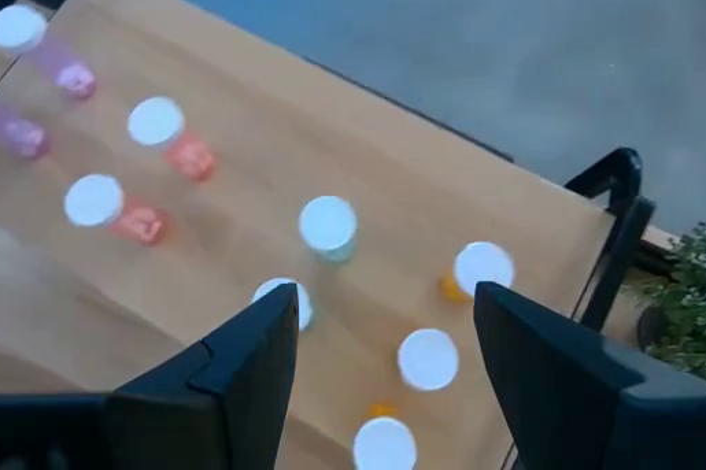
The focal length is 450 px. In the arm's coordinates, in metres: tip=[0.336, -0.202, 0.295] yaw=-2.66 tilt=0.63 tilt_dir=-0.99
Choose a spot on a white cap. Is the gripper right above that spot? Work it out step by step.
White cap: at (427, 352)
Spot straight below the gripper: (389, 326)
Offset right in the picture ≈ 0.016 m
Offset up in the picture ≈ -0.015 m
Picture right, in the arm's axes = (cos(yaw), sin(yaw)) = (cos(-2.66), sin(-2.66)) = (-0.886, -0.463)
Picture up, in the arm's axes = (-sin(yaw), cos(yaw)) = (0.463, -0.886)
Move = offset right × picture right + offset up × picture up = 0.016 × (-0.886, -0.463) + (-0.015) × (0.463, -0.886) = (-0.021, 0.006) m
Goal = tip + move = (0.336, -0.202) + (-0.021, 0.006) = (0.315, -0.196) m
Distance to move = √((-0.021)² + 0.006²) = 0.022 m
Lined up (within 0.02 m)? 0.022 ≥ 0.02, so no
